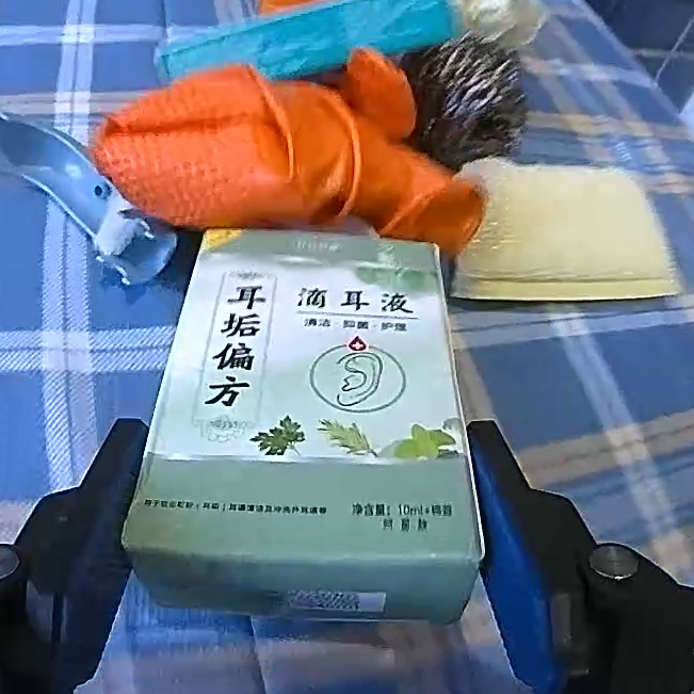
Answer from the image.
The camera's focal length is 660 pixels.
Which is closer to the camera if you compare the pale green cardboard ear-drop box at (305, 469) and the yellow sponge block at (560, 233)?
The pale green cardboard ear-drop box
Can I get the width of the pale green cardboard ear-drop box at (305, 469)?
5.3 cm
